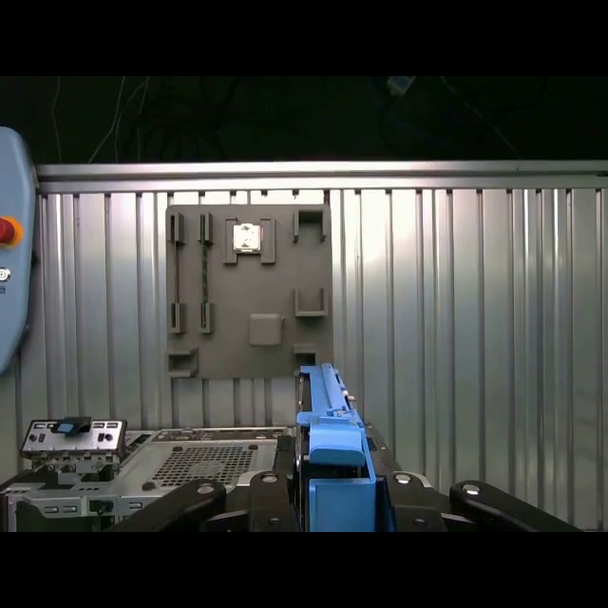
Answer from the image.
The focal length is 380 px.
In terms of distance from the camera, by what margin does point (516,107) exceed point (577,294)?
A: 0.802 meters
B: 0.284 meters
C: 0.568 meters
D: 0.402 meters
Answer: A: 0.802 meters
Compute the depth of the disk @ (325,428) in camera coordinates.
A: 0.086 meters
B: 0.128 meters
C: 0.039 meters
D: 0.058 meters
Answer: B: 0.128 meters
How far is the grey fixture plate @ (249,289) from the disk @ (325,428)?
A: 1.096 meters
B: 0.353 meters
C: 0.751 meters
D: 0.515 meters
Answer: B: 0.353 meters
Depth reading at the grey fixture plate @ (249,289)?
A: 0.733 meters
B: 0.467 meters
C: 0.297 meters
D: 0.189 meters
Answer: B: 0.467 meters
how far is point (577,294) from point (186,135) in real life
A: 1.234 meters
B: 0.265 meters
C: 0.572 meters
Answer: A: 1.234 meters
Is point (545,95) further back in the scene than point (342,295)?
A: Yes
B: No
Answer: A: Yes
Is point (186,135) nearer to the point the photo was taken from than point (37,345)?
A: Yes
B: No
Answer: B: No
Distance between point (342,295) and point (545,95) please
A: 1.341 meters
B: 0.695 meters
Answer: A: 1.341 meters
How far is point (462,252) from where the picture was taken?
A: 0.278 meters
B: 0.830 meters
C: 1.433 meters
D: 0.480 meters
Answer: D: 0.480 meters
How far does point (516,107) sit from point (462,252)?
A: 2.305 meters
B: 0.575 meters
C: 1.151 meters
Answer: C: 1.151 meters
